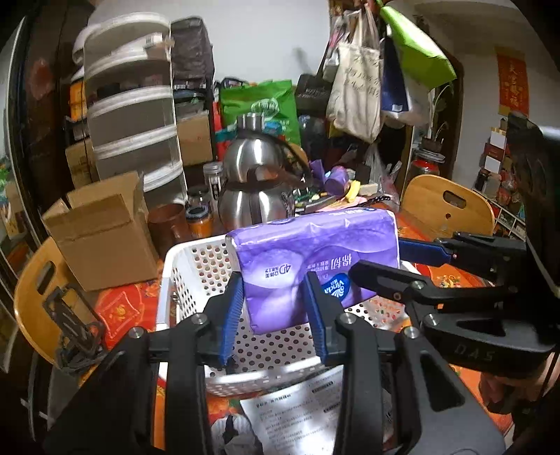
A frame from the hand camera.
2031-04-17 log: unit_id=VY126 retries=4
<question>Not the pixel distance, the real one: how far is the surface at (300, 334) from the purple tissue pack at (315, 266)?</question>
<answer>209 millimetres</answer>
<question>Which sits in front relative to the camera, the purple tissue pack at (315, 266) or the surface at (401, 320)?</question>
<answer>the purple tissue pack at (315, 266)</answer>
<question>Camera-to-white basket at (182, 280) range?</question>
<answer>280 millimetres</answer>
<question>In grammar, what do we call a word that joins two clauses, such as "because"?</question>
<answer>A conjunction</answer>
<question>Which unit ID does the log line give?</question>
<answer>VY126</answer>
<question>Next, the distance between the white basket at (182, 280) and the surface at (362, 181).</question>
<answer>642 millimetres</answer>
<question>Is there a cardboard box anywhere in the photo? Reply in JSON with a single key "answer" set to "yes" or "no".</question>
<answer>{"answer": "yes"}</answer>
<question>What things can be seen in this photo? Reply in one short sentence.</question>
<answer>A black gripper, a purple pack, a white basket, a cardboard box, a metal jug, stacked clear containers, hanging bags and wooden chairs are in view.</answer>
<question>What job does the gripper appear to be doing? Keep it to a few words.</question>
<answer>Moving a purple pack at a white basket</answer>
